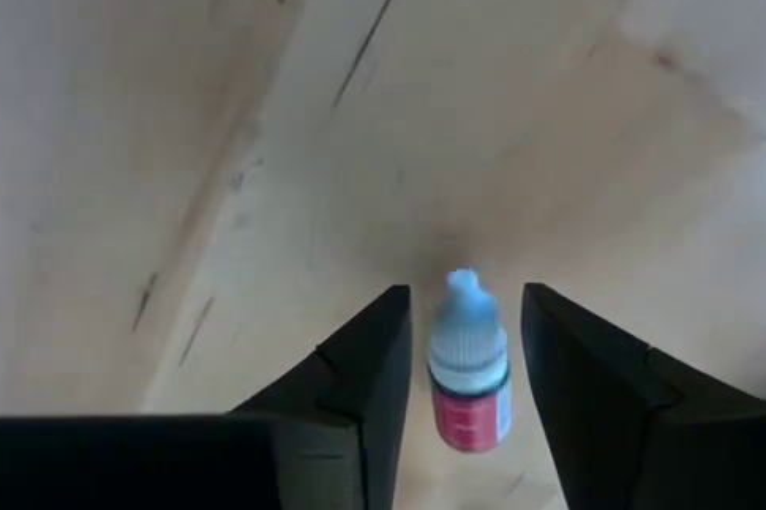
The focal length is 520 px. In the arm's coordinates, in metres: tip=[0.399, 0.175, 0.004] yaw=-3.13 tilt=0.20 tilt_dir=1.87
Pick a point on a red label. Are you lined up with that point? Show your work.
Red label: at (468, 422)
Spot straight below the gripper: (476, 310)
Gap right in the image ≈ -0.001 m
Gap up in the image ≈ -0.028 m
Image right, in the arm's axes = (cos(yaw), sin(yaw)) = (cos(-3.13), sin(-3.13)) = (-1.000, -0.012)
Image up, in the arm's axes = (-sin(yaw), cos(yaw)) = (0.012, -1.000)
Move = gap right · image right + gap up · image up = -0.001 · (-1.000, -0.012) + (-0.028) · (0.012, -1.000) = (0.001, 0.028) m
Goal = tip + move = (0.399, 0.175) + (0.001, 0.028) = (0.400, 0.203) m
Length of the move = √(0.001² + 0.028²) = 0.028 m
Lined up (within 0.02 m)? 0.028 ≥ 0.02, so no
